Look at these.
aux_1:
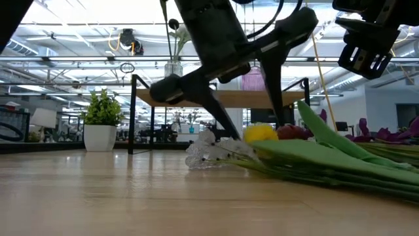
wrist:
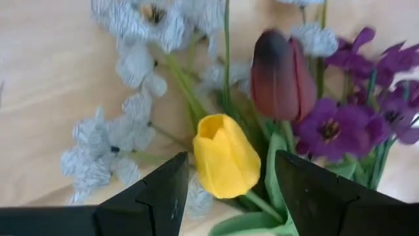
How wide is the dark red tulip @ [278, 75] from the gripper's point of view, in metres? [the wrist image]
0.031

